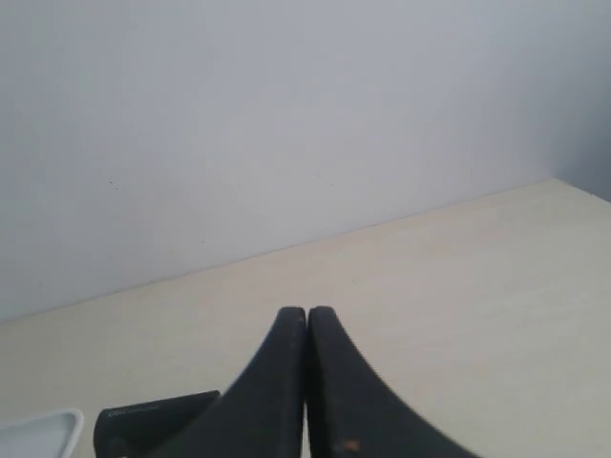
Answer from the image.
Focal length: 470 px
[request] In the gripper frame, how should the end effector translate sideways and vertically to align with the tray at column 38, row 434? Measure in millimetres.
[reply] 242 mm to the left and 275 mm down
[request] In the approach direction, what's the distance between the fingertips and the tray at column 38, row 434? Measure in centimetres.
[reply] approx. 23.9 cm
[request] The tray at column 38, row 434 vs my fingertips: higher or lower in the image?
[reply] lower
